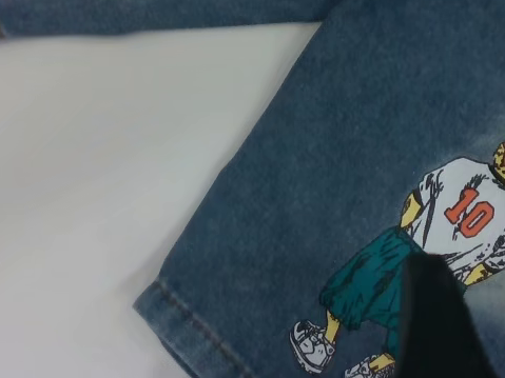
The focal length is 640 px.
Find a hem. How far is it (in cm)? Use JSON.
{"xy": [196, 347], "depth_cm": 32.0}
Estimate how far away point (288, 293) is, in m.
0.328
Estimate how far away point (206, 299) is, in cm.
32.4
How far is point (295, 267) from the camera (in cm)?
32.9
